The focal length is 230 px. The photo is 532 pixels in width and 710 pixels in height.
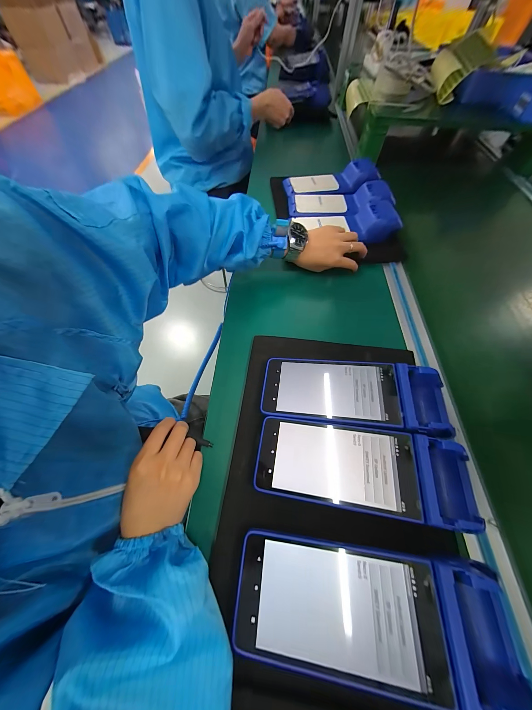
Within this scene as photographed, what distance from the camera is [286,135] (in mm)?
809

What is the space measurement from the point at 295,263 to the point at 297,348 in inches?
6.68

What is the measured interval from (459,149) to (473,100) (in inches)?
7.06

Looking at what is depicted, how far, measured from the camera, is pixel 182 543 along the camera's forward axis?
224 mm

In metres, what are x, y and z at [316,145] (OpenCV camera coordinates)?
(0.184, -0.756, 0.819)

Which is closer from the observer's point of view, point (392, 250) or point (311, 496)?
point (311, 496)

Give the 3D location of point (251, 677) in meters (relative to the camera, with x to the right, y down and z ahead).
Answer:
(-0.012, 0.264, 0.185)

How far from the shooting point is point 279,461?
9.87 inches

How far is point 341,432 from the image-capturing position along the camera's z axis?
25.6 centimetres

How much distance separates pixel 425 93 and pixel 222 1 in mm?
1258

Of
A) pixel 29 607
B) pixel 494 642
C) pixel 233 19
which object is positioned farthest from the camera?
pixel 233 19

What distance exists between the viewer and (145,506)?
20.9cm

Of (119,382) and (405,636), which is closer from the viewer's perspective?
(405,636)

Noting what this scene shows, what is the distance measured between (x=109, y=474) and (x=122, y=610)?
0.119 metres

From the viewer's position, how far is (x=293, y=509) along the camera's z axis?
0.827ft

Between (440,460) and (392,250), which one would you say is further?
(392,250)

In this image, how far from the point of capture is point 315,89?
82.7 centimetres

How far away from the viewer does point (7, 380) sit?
146mm

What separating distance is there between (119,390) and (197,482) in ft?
0.491

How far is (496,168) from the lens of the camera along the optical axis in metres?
0.705

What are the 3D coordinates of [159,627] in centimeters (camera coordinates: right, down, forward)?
(-7.9, 20.1, 16.7)

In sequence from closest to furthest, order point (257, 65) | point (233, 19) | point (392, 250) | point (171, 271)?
point (171, 271)
point (392, 250)
point (233, 19)
point (257, 65)

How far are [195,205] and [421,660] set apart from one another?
48.6 cm
